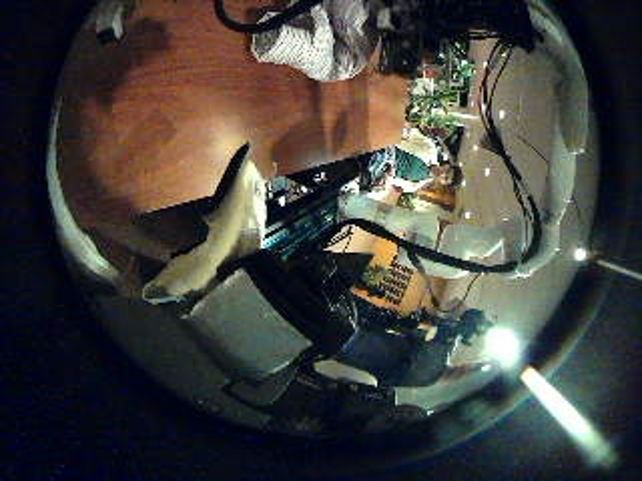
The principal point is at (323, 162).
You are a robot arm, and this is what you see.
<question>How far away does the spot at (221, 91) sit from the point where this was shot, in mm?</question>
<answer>The camera is 132 mm from the spot at (221, 91).</answer>
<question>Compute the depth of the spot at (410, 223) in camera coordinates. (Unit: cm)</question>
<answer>It's 39.0 cm away.</answer>
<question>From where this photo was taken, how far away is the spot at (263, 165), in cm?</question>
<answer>Depth: 19.6 cm.</answer>
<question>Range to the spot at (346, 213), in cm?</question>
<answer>Estimated at 51.8 cm.</answer>
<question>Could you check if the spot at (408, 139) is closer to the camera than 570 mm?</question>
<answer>no</answer>
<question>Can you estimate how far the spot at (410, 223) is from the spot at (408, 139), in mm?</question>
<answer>That's roughly 1090 mm.</answer>
